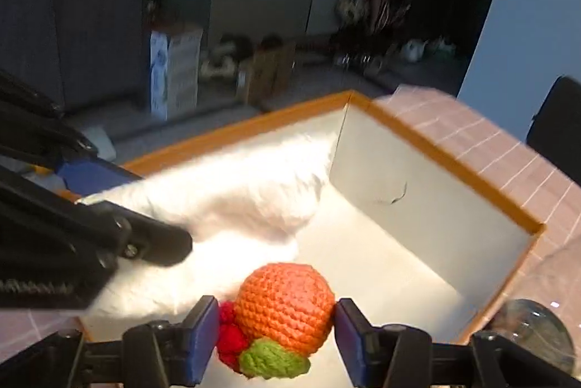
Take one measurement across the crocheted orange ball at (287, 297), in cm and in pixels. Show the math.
True size ≈ 2.9 cm
Edge pixels: (274, 340), (298, 264)
Apparent size = √((298 - 274)² + (340 - 264)²) = 80 px
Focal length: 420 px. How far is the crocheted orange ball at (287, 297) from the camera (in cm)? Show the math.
Depth = focal length · true size / apparent size = 420 · 2.9 / 80 = 15.2 cm
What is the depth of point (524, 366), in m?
0.074
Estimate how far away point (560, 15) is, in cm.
139.0
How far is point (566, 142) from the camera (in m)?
0.584
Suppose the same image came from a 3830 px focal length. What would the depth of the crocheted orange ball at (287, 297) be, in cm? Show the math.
Depth = focal length · true size / apparent size = 3830 · 2.9 / 80 = 138.8 cm
